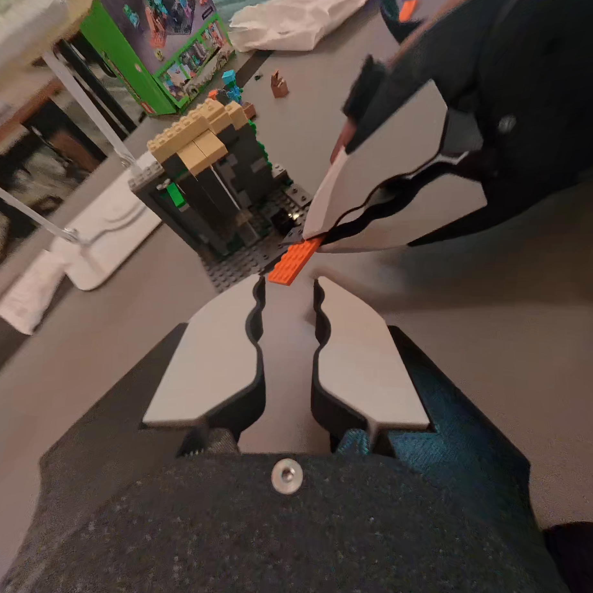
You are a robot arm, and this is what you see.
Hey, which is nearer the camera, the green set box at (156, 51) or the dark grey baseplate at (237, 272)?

the dark grey baseplate

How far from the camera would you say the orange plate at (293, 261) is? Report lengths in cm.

16.3 centimeters

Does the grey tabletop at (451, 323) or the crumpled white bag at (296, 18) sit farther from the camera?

the crumpled white bag

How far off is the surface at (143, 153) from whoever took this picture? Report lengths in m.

0.424 meters

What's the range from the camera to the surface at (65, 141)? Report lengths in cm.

166.5 centimeters

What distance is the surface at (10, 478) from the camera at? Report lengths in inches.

8.6 inches

